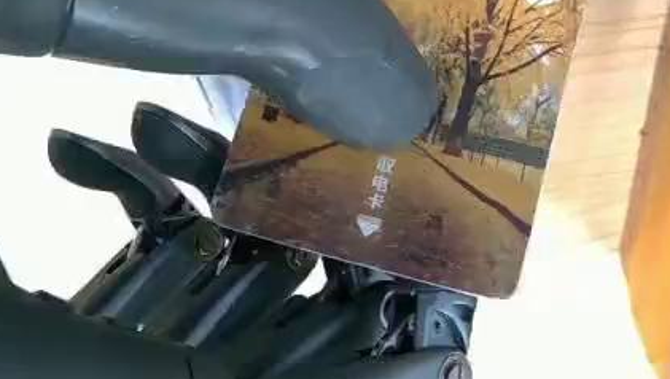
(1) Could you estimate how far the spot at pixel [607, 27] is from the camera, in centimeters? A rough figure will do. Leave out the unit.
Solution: 20
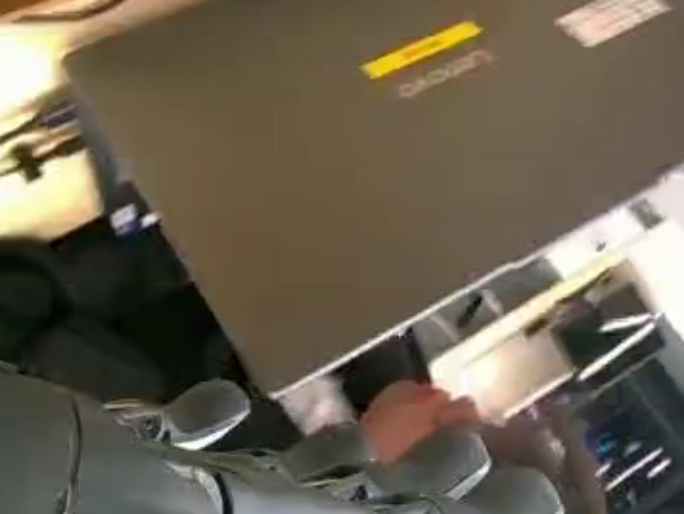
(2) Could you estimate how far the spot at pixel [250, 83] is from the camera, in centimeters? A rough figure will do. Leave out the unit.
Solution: 47
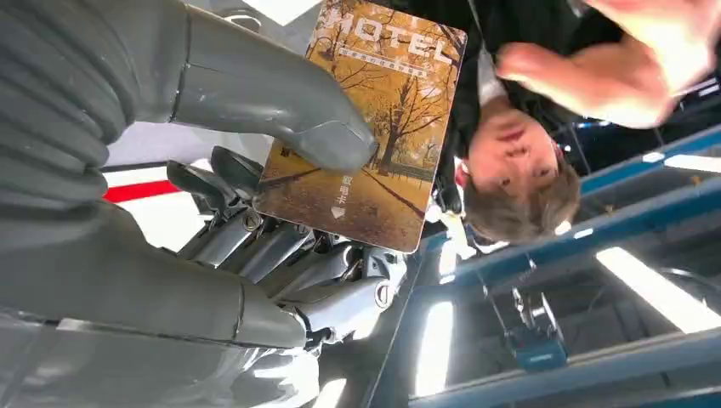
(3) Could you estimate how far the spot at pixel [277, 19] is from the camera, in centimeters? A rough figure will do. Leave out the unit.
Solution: 59
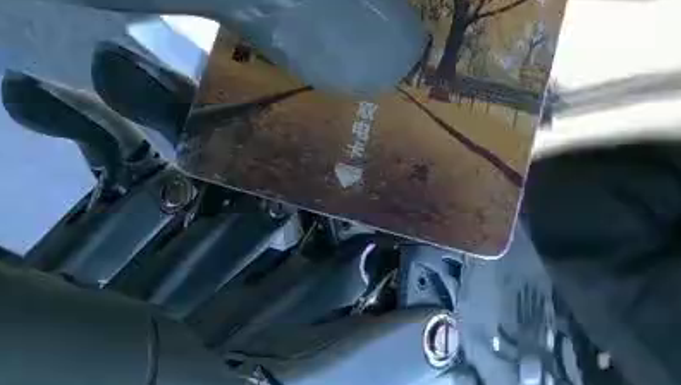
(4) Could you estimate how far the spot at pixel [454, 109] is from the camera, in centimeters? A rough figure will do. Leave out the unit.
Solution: 12
